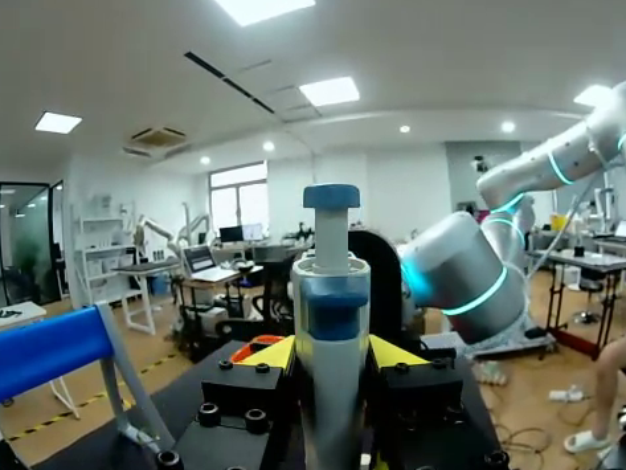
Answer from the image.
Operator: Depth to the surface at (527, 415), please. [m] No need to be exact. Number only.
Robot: 1.0
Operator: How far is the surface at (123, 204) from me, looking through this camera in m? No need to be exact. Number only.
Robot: 4.2
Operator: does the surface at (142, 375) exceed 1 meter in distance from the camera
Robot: yes
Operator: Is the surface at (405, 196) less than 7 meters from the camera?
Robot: yes
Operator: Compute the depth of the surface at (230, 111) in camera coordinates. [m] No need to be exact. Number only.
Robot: 3.3
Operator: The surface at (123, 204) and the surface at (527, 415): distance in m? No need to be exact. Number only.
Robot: 5.8
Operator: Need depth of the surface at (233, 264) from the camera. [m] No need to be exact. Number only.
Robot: 2.5
